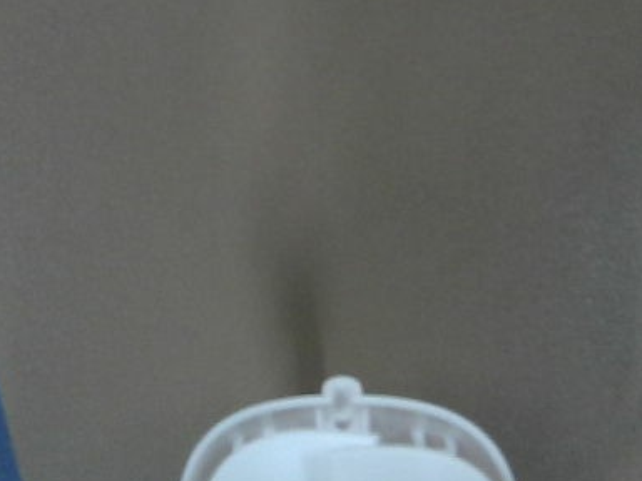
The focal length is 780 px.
deeper of the spot at x=413, y=393 and the spot at x=492, y=134: The spot at x=413, y=393
deeper of the spot at x=532, y=89 and the spot at x=320, y=368: The spot at x=320, y=368
deeper of the spot at x=325, y=2 and the spot at x=107, y=339: The spot at x=107, y=339
the spot at x=107, y=339 distance from the spot at x=325, y=2: 3 in
spatial distance the spot at x=505, y=17 to the spot at x=320, y=368: 3 in
camera range to the spot at x=505, y=17: 5 in
Distance (the spot at x=532, y=89, the spot at x=413, y=393): 3 in
